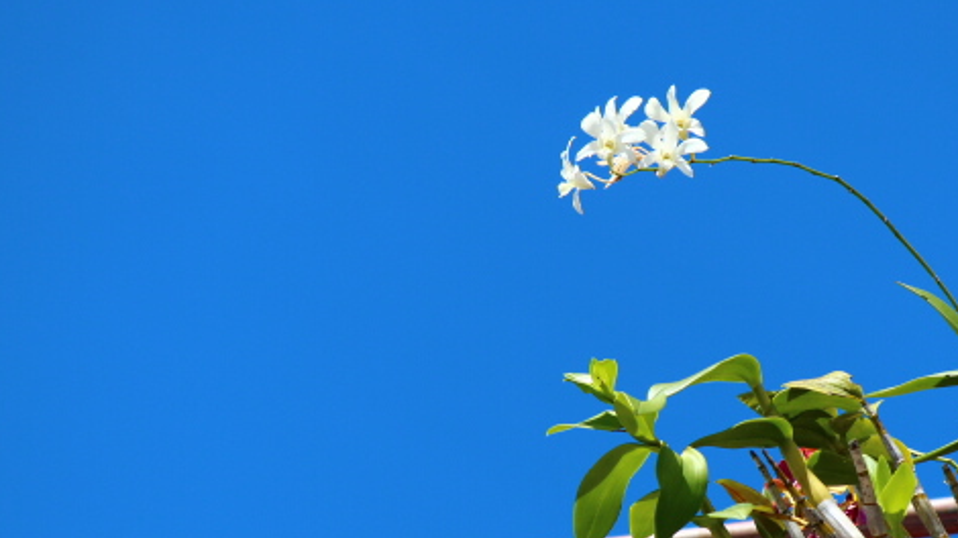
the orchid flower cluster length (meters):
0.11
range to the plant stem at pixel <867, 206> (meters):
1.48
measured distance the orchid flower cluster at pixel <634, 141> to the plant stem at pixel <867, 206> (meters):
0.18
